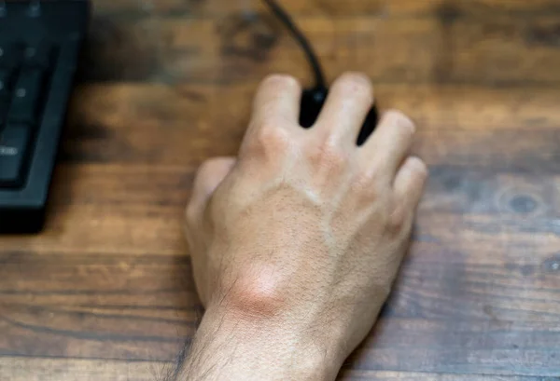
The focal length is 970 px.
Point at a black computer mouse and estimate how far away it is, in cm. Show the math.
Position in the image: (316, 105)
Edge pixels: (301, 102), (374, 128)
Apparent size = √((374 - 301)² + (128 - 102)²) = 77 px
Physical size ≈ 4.2 cm
Distance from the camera = focal length × physical size / apparent size = 970 × 4.2 / 77 = 52.9 cm
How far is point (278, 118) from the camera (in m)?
0.508
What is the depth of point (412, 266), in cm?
50.0
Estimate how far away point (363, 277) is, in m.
0.478
